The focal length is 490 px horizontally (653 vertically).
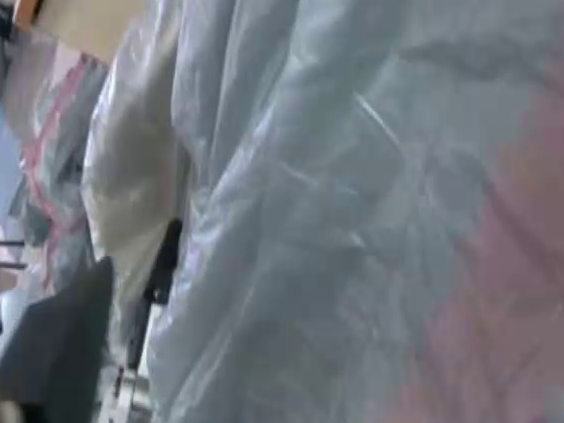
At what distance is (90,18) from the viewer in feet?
1.42

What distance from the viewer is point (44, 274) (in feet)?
3.23

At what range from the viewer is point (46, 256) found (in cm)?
99.3

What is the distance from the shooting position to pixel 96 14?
1.415ft

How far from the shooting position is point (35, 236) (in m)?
1.21

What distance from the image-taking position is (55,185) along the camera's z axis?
901 millimetres
